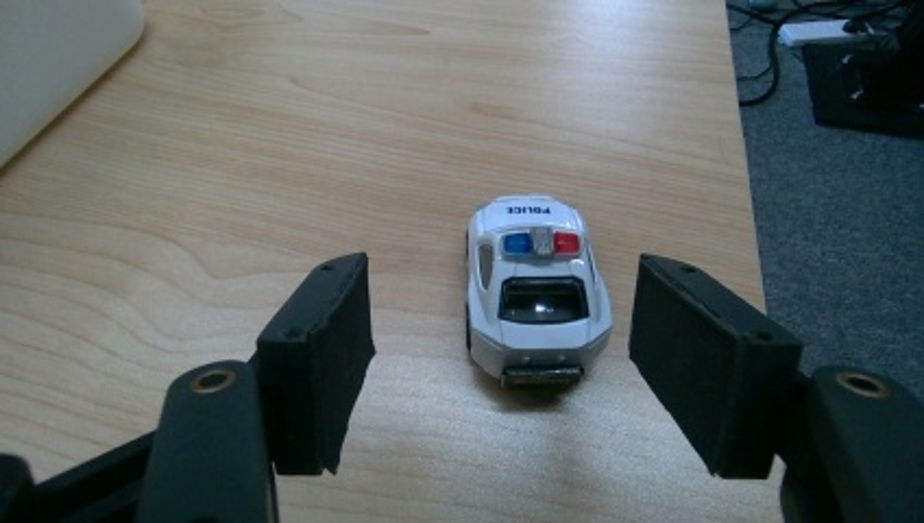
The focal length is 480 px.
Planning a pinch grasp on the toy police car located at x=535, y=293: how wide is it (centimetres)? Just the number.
3.9
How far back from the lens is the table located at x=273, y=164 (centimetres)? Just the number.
19.9
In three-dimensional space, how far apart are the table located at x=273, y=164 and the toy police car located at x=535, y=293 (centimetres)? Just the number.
13.1
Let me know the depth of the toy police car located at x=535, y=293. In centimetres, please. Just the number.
13.0
